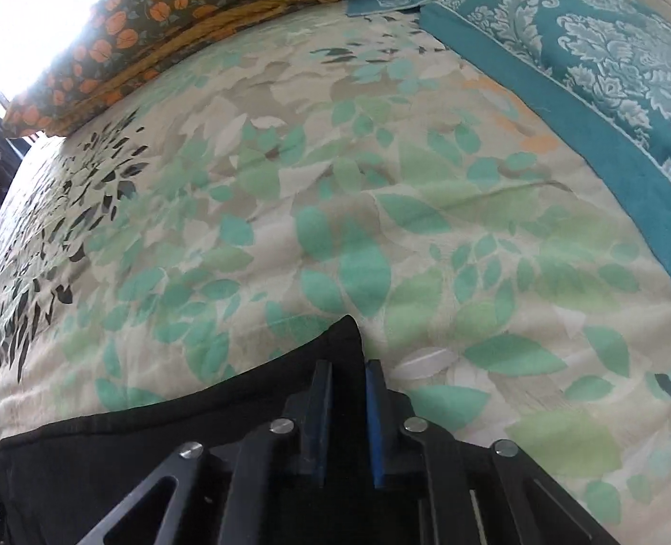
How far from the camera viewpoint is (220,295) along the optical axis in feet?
0.511

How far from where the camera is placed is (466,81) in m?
0.212

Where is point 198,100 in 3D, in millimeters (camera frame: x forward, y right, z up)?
(293, -171, 218)

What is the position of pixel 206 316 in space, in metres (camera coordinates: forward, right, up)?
(0.152, -0.072, -0.024)

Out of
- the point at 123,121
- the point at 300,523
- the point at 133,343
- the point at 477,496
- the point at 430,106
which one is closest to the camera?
the point at 477,496

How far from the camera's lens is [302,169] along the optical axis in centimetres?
18.6

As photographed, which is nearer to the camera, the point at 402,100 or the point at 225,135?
the point at 402,100

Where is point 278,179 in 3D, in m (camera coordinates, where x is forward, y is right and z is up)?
(0.187, -0.038, 0.062)

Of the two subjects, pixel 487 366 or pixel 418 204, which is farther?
pixel 418 204

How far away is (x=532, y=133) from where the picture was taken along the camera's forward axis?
17.2 cm

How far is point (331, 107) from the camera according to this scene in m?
0.215

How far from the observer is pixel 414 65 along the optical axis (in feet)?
0.765

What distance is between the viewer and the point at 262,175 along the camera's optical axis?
0.631 feet

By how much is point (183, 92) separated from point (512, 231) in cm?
43.9

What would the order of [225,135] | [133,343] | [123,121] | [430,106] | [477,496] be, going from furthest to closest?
1. [123,121]
2. [225,135]
3. [430,106]
4. [133,343]
5. [477,496]

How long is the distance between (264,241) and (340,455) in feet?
0.390

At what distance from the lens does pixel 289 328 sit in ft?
0.453

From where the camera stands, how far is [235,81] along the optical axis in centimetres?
28.9

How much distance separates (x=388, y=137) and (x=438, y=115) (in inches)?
1.93

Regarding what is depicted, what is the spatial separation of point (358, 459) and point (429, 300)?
0.077m

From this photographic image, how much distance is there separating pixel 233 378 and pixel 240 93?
290 millimetres

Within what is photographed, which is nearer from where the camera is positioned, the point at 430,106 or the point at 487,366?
the point at 487,366

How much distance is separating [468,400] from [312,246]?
0.355 feet
